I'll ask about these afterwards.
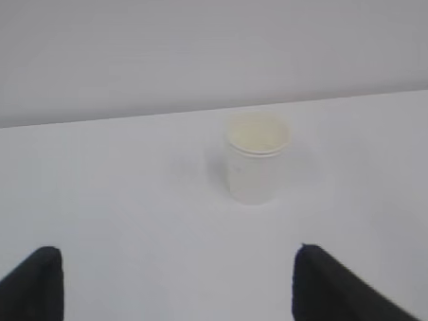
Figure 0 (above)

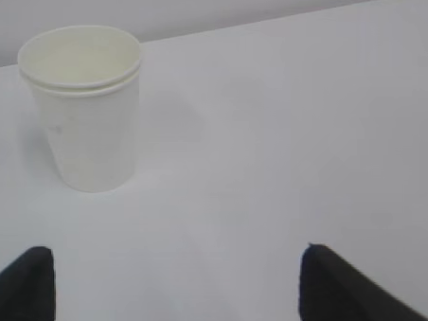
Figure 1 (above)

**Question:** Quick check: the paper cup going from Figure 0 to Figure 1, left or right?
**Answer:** left

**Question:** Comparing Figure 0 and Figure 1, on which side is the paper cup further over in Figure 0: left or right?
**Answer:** right

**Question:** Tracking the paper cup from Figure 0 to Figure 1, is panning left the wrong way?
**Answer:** no

